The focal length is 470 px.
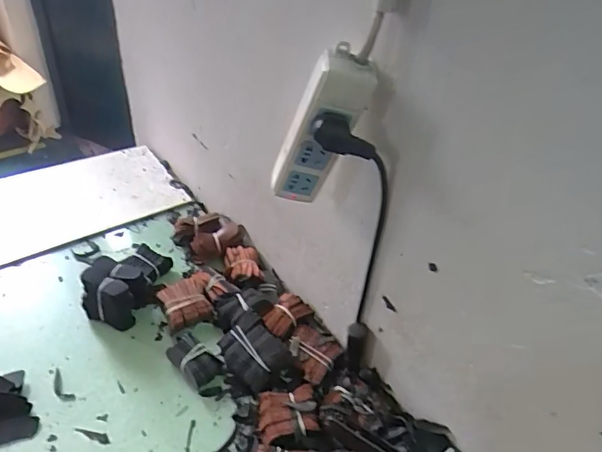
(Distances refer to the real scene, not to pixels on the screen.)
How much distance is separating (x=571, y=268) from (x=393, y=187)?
0.17m

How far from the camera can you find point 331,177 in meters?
0.52

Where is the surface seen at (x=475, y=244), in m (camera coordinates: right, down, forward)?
(0.149, 0.016, 0.410)

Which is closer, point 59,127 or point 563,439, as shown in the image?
point 563,439

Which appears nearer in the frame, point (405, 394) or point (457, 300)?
point (457, 300)

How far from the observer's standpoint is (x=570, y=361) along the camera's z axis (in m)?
0.38

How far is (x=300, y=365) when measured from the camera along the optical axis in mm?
611

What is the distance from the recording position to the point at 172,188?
34.31 inches

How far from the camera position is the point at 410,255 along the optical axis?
479 mm

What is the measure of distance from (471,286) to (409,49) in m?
0.21

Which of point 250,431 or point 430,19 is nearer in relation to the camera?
point 430,19

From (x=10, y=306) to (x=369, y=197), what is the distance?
527 millimetres

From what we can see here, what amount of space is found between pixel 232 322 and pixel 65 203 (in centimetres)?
40.1

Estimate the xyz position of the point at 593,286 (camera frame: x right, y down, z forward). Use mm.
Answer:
(204, 43, 341)

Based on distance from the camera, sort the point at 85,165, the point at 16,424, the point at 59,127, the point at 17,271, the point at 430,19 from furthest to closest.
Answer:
the point at 59,127, the point at 85,165, the point at 17,271, the point at 16,424, the point at 430,19

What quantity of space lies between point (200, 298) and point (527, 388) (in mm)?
417

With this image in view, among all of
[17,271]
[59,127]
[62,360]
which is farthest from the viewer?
[59,127]

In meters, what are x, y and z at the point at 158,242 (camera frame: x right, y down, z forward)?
(-0.240, 0.028, 0.775)

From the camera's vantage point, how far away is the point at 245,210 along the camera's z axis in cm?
76.1

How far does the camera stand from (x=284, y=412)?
556 mm

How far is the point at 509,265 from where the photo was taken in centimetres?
39.0

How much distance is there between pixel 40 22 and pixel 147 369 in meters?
1.76

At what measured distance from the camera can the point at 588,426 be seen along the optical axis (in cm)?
38.7
